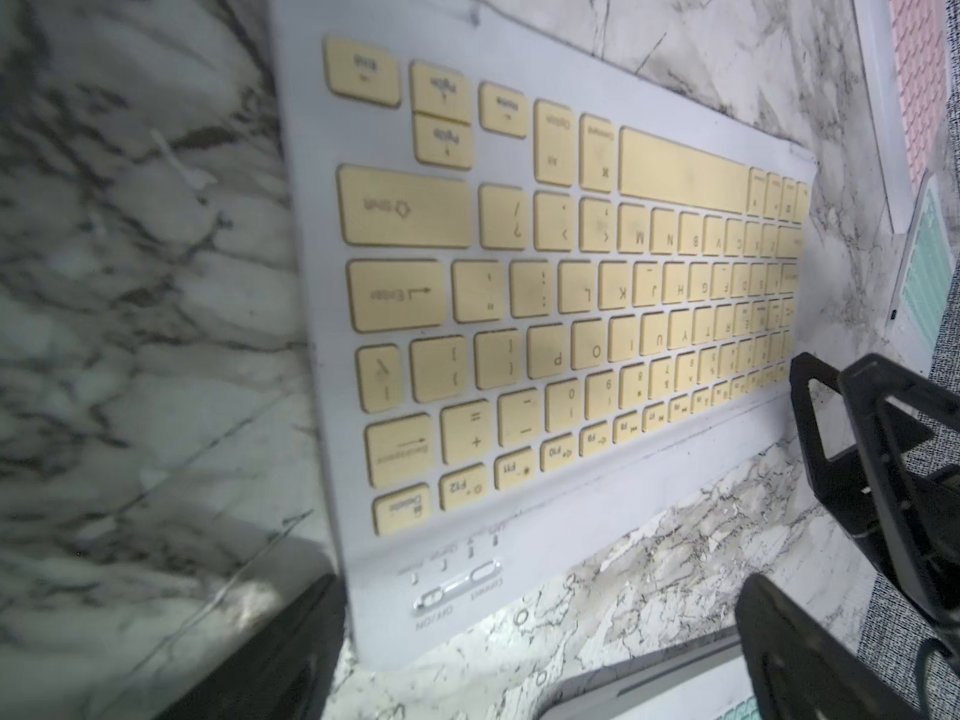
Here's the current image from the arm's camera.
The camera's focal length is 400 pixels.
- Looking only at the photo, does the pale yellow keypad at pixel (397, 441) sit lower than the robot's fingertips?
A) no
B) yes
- A
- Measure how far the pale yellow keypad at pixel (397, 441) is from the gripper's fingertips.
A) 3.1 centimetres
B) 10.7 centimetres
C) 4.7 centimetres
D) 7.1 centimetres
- C
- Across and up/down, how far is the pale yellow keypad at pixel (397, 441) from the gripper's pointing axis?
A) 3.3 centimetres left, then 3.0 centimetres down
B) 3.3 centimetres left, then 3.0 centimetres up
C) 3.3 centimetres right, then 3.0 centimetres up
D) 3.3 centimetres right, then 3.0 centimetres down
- B
